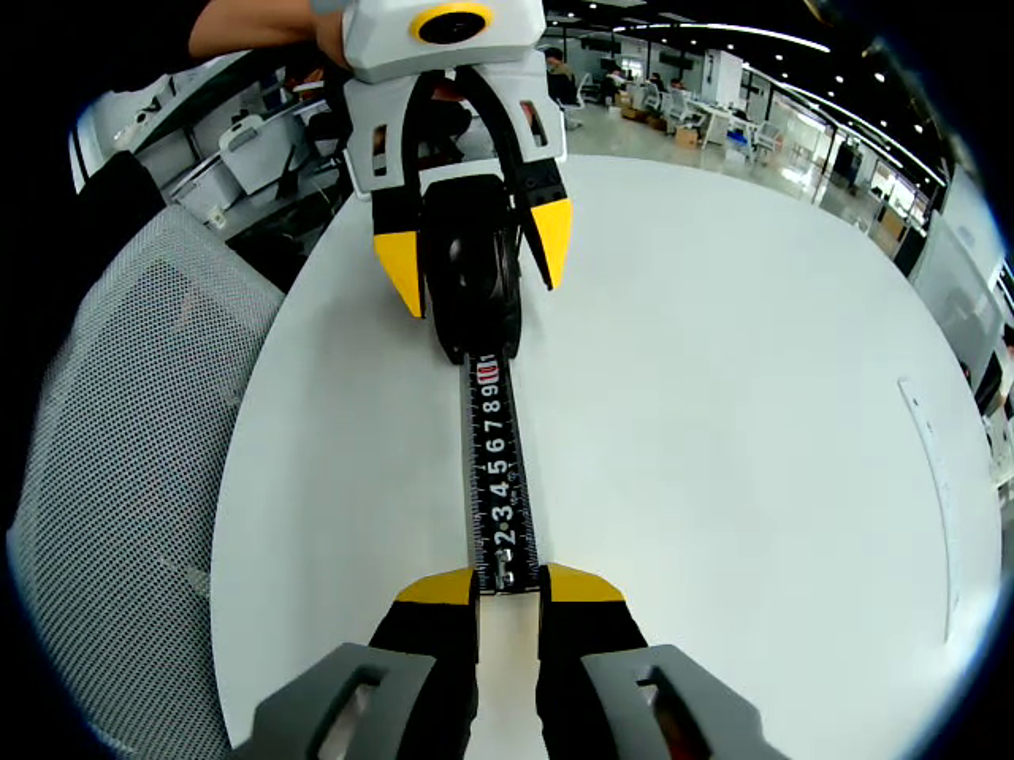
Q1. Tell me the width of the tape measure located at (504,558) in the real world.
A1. Roughly 2.4 cm.

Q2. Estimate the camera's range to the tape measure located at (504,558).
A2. Roughly 11.6 cm from the viewpoint.

